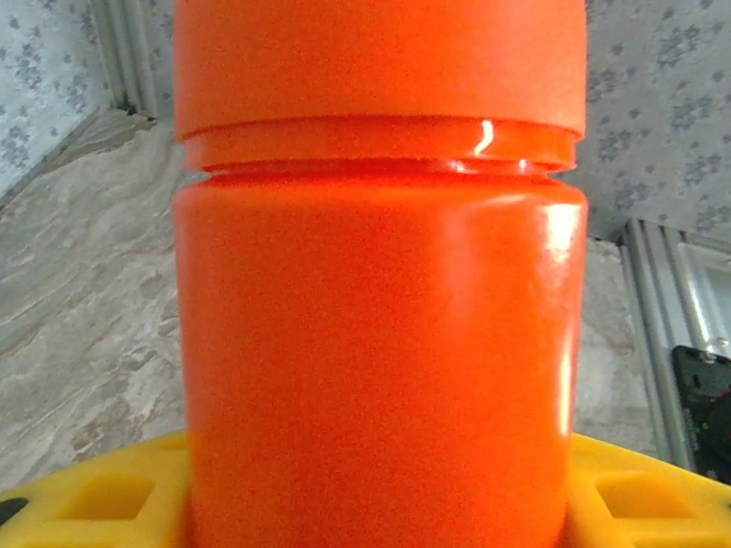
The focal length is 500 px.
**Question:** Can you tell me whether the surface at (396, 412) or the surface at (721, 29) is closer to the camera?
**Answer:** the surface at (396, 412)

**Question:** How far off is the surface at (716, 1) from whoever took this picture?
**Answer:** approximately 0.494 m

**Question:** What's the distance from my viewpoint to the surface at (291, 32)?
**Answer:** approximately 0.045 m

